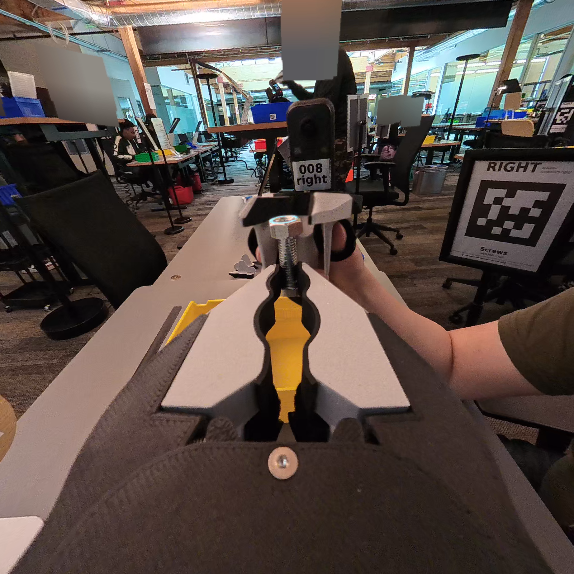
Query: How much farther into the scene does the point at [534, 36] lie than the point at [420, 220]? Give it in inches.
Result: 72.1
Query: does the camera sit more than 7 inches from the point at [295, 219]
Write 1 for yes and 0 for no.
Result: 0
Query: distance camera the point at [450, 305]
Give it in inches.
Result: 67.1
